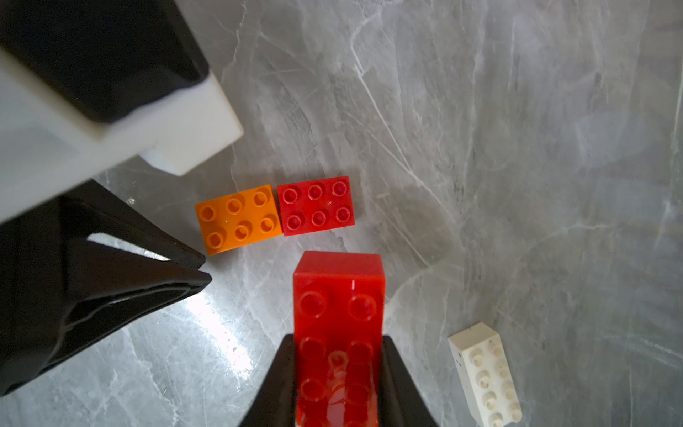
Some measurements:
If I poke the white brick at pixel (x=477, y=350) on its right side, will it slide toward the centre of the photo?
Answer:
Yes.
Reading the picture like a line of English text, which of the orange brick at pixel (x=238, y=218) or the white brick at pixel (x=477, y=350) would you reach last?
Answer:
The white brick.
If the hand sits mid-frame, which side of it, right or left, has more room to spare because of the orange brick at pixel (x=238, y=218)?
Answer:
Right.
